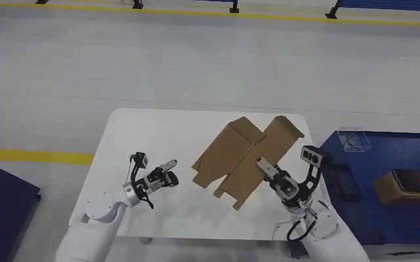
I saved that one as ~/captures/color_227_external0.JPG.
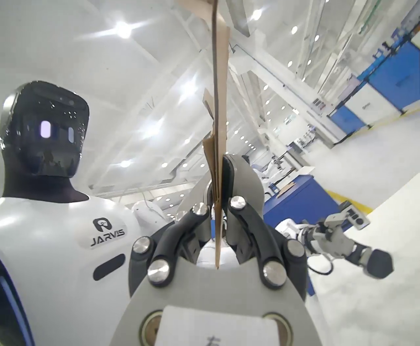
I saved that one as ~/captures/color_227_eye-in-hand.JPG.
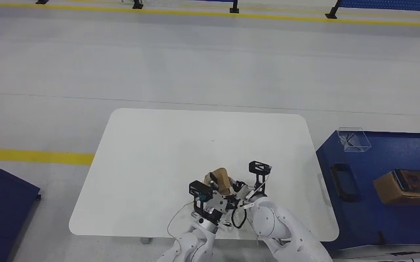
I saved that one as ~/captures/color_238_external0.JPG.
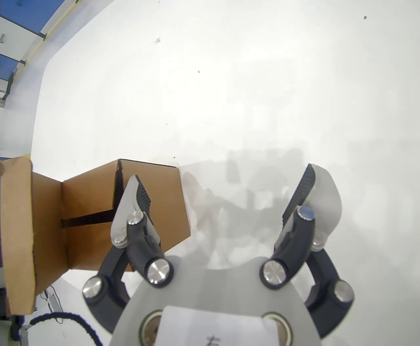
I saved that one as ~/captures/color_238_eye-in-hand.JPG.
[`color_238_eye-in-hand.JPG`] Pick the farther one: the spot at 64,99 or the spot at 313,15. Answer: The spot at 64,99
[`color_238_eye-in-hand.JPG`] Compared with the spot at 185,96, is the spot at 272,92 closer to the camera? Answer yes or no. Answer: Yes
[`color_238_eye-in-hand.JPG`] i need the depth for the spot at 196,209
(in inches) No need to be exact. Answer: 7 in
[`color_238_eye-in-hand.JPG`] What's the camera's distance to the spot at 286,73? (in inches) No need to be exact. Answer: 6 in
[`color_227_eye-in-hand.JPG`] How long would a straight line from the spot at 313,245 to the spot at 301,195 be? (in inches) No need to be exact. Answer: 36 in
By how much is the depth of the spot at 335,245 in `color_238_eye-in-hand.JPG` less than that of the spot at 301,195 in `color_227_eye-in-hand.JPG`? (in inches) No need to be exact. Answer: 42 in
